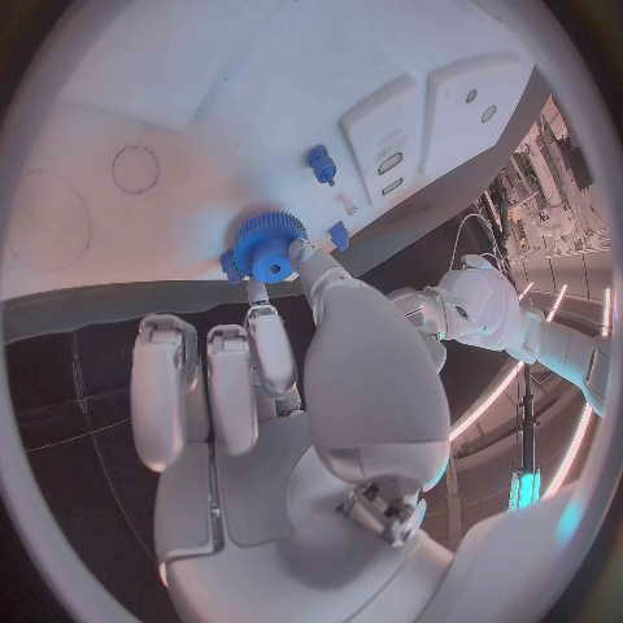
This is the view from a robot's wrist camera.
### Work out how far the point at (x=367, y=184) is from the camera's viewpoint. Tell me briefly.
From where the picture was taken, the point at (x=367, y=184) is about 13.7 cm away.

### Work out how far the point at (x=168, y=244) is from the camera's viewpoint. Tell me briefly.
From where the picture was taken, the point at (x=168, y=244) is about 9.8 cm away.

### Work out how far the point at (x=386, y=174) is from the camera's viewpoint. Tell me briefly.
From where the picture was taken, the point at (x=386, y=174) is about 12.9 cm away.

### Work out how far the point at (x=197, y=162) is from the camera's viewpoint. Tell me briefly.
From where the picture was taken, the point at (x=197, y=162) is about 6.6 cm away.

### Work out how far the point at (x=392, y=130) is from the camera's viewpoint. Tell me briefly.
From where the picture was taken, the point at (x=392, y=130) is about 8.6 cm away.

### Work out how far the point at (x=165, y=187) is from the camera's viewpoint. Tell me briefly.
From where the picture was taken, the point at (x=165, y=187) is about 6.5 cm away.

